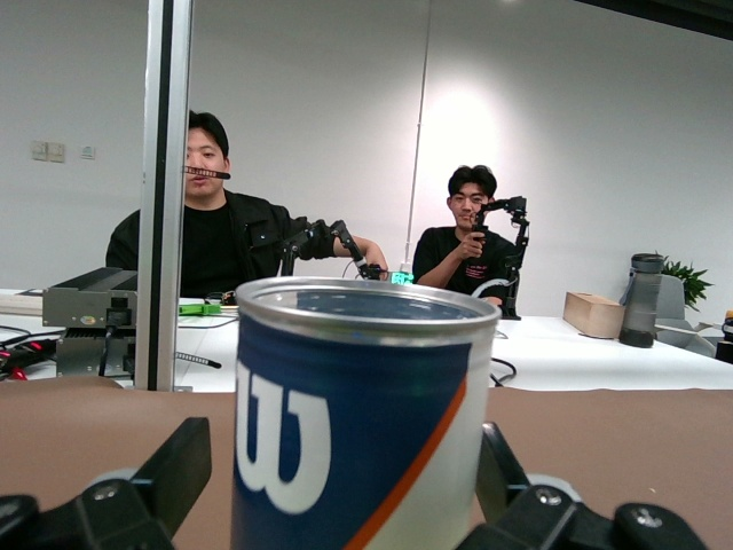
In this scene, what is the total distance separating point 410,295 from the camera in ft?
0.54

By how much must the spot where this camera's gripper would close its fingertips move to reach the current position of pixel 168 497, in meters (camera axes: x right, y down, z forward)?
(-0.044, -0.003, -0.044)

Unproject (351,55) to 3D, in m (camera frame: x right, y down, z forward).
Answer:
(-0.142, -1.672, 3.297)

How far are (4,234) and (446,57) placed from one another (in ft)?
11.21

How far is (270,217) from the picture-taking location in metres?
1.46

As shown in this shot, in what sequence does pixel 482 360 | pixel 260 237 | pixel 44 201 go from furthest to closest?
pixel 44 201 > pixel 260 237 > pixel 482 360

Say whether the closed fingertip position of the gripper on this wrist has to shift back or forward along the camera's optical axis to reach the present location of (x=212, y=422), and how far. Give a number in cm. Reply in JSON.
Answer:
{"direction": "forward", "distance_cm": 30.2}

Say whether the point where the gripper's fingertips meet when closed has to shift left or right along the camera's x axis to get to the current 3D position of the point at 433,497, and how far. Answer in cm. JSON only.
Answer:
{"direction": "right", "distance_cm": 2.6}

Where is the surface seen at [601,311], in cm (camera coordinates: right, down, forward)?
(62.9, 8.5, 119.7)

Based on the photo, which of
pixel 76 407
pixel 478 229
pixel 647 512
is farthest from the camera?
pixel 478 229

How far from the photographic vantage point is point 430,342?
4.15 inches

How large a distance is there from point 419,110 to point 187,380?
324.9 centimetres

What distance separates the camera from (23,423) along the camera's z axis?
0.43m

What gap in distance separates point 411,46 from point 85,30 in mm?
2261

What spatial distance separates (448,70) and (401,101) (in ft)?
1.48

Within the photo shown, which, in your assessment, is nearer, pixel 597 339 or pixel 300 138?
pixel 597 339

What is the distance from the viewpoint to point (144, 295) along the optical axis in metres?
0.50

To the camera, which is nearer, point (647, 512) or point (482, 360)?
point (647, 512)

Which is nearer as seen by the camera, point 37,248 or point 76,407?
point 76,407

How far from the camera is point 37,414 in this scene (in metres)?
0.45

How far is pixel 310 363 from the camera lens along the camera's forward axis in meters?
0.10

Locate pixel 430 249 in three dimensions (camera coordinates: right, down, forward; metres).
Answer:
(0.248, -0.126, 1.842)

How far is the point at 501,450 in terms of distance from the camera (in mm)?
129

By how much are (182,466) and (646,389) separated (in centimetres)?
85.9

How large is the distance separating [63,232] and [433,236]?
268.2 cm

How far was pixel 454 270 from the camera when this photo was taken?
1686mm

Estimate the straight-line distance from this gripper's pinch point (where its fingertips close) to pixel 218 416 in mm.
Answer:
361
